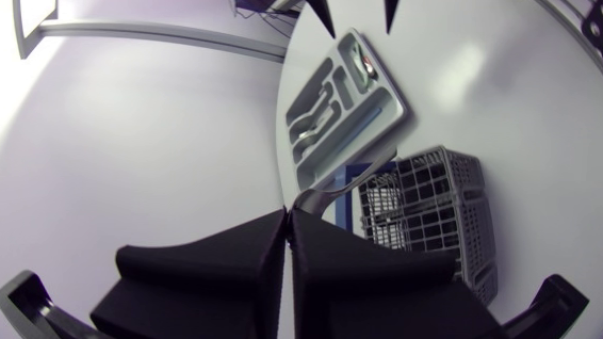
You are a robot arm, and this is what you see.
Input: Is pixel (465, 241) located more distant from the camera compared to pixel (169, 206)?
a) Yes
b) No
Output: b)
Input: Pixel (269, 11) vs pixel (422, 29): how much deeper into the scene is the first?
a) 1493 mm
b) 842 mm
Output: b)
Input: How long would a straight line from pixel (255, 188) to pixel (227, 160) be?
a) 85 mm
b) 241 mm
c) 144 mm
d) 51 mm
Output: c)
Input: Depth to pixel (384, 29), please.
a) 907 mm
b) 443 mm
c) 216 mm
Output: b)
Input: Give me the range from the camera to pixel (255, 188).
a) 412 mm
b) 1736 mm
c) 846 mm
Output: c)
